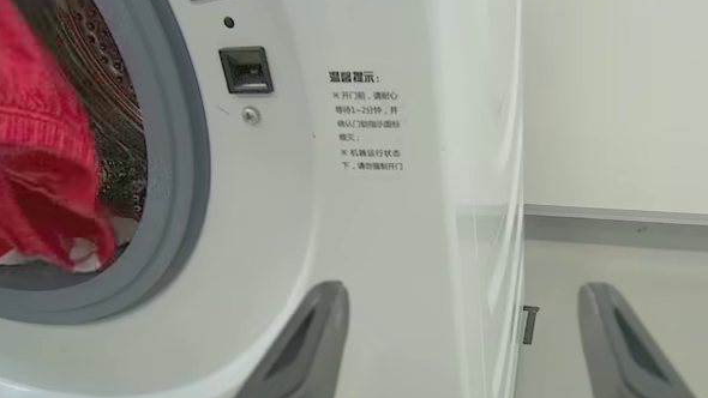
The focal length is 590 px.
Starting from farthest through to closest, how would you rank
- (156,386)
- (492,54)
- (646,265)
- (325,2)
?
(646,265) > (156,386) > (492,54) > (325,2)

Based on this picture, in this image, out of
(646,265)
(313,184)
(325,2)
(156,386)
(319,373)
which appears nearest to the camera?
(319,373)

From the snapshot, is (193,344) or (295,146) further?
(193,344)

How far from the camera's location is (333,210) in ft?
0.908

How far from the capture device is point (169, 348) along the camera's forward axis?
1.268 ft

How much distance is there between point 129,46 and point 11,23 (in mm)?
51

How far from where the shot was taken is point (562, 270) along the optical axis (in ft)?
2.735

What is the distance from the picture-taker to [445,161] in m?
0.250

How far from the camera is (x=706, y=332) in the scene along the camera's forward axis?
0.685 m

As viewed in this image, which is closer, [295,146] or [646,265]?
[295,146]

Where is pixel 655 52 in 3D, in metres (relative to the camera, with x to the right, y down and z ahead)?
(0.370, -0.183, 0.696)

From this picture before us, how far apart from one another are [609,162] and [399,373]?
592mm

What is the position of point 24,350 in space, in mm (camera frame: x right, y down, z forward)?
(-228, 107, 432)

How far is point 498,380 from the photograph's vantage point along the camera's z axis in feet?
1.435

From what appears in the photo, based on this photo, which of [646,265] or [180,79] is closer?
[180,79]

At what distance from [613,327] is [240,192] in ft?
0.804

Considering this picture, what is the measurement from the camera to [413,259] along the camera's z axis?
27.8 centimetres

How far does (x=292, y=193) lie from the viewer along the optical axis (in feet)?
0.980

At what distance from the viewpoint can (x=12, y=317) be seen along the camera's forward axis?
0.416 m

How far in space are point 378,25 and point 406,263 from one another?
11.0cm

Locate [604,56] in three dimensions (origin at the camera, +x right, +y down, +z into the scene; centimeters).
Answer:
(31.3, -18.0, 72.0)

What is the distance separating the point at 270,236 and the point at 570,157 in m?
0.600

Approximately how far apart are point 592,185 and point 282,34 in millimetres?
665
